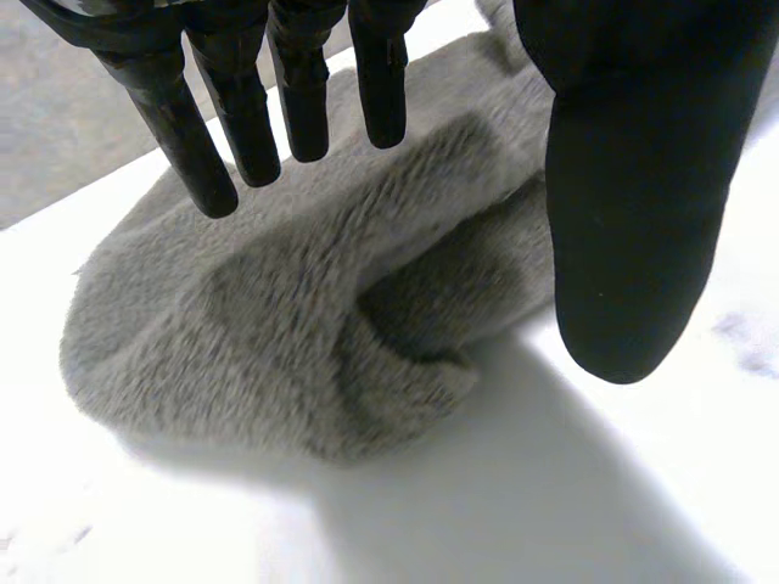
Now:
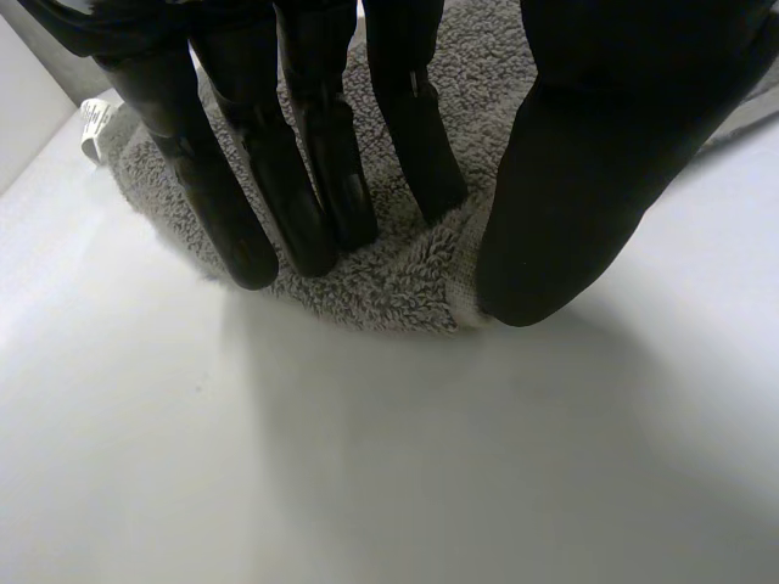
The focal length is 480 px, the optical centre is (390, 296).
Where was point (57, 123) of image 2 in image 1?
out of view
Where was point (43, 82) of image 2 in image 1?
out of view
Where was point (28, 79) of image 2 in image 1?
out of view
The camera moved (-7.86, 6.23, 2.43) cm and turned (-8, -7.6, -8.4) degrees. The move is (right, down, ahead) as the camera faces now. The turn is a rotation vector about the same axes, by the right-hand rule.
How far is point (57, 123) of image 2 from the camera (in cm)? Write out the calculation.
Match in image 1: out of view, so can't triangulate
Depth by eye ~ 58.3 cm
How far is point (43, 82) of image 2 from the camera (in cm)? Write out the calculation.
Match in image 1: out of view, so can't triangulate
Depth by eye ~ 59.1 cm
